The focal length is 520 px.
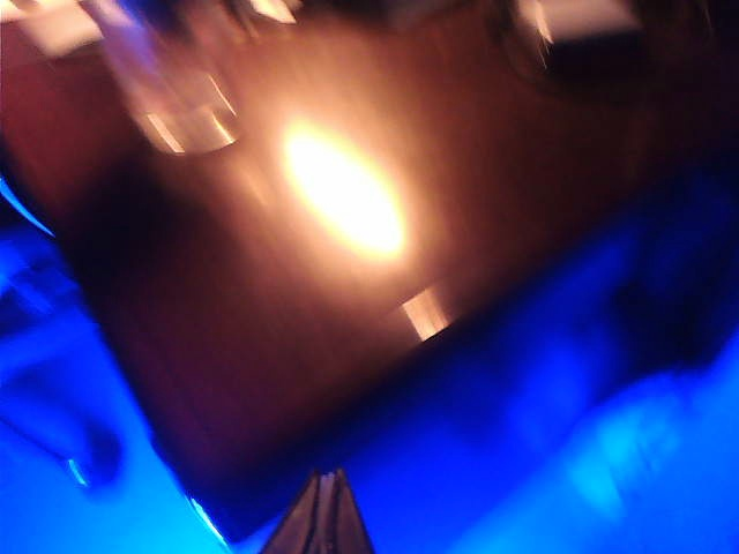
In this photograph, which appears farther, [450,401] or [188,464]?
[450,401]

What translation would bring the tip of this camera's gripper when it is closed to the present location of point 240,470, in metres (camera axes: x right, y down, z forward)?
(-0.040, 0.033, 0.094)

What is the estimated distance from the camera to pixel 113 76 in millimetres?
466

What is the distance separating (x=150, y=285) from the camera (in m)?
0.27

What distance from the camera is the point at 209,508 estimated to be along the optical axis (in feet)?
0.60

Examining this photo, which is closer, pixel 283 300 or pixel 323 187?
pixel 283 300

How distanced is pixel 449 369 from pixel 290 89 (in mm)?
288

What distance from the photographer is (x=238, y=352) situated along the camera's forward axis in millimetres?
228

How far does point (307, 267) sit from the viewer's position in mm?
267

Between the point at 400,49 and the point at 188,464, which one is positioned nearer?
the point at 188,464

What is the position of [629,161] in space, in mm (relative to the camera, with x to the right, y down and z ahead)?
(152, -69, 317)

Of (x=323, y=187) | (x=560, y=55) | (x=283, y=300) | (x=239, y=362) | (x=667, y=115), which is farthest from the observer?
(x=560, y=55)

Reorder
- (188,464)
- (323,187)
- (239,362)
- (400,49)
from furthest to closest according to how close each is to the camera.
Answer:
(400,49) → (323,187) → (239,362) → (188,464)

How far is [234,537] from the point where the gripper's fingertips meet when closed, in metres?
0.11

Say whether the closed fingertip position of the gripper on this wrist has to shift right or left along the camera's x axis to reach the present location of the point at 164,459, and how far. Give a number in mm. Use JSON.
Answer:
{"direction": "left", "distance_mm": 69}

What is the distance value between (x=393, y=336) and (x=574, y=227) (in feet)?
0.39

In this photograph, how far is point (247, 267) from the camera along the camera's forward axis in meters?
0.27

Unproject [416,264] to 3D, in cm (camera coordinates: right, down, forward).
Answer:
(2.0, -0.5, 26.2)

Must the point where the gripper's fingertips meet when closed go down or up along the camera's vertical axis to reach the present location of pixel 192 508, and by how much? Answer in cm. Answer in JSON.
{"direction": "down", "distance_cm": 4.7}

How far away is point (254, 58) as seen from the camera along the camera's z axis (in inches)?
18.58

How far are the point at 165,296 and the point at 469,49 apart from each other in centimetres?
34.0

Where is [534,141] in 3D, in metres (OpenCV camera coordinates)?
(0.102, -0.087, 0.340)

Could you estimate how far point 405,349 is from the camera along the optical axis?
22.4 cm

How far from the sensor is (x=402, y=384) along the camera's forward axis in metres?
0.22

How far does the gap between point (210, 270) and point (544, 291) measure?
6.63 inches

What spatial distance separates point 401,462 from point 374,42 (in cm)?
39.3

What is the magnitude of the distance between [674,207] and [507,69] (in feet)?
0.59
